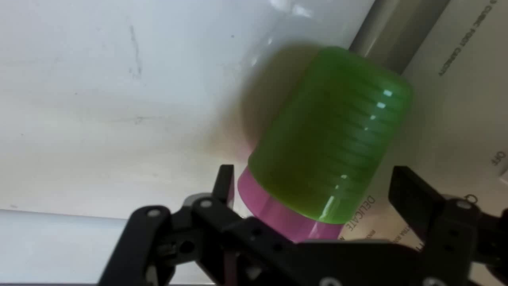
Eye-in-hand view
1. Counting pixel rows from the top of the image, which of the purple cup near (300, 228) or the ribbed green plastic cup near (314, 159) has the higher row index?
The purple cup.
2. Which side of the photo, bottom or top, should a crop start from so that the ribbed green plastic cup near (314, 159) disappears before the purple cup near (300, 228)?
Top.
